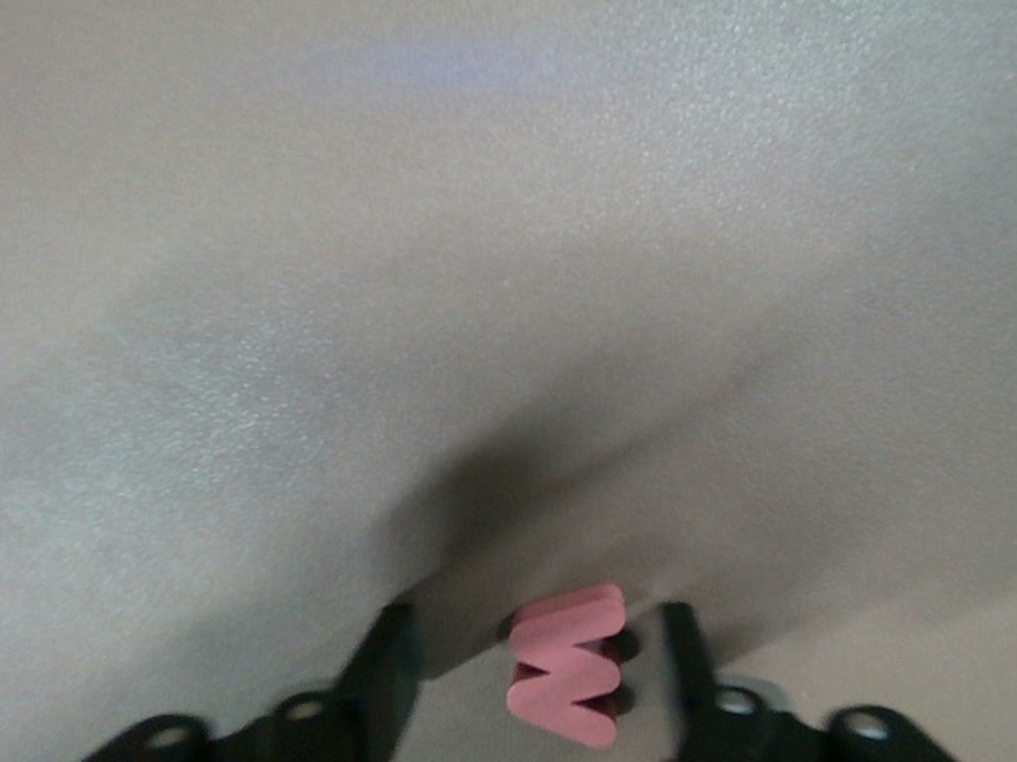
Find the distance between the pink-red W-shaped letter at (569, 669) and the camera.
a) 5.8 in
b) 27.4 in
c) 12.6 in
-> a
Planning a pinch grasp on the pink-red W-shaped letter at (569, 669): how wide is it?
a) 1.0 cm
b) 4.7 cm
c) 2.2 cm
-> c
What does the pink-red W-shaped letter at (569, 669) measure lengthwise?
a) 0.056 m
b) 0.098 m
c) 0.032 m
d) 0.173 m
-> c
